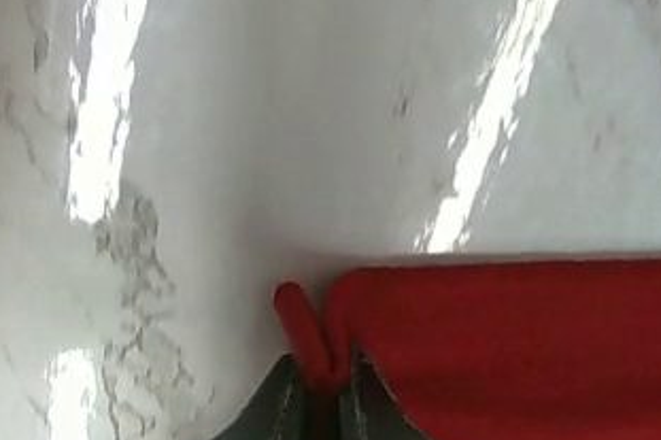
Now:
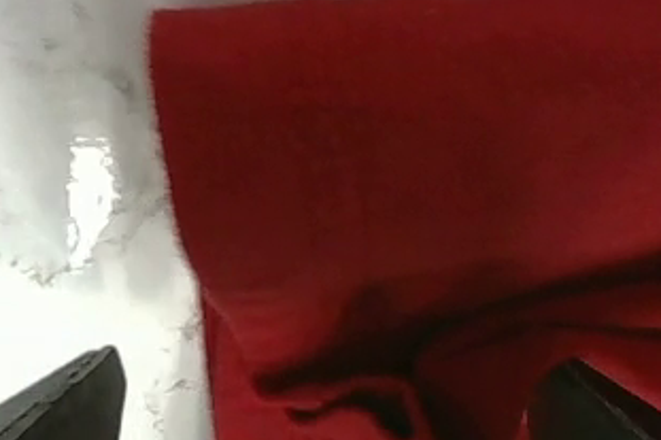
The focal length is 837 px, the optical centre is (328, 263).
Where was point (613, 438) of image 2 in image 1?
on the gripper
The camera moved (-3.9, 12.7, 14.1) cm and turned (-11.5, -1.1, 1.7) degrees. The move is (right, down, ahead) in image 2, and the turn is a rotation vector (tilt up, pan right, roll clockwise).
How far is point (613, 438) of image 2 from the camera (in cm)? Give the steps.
In image 1: it moves with the camera, so can't triangulate
Depth by eye ≈ 10.3 cm
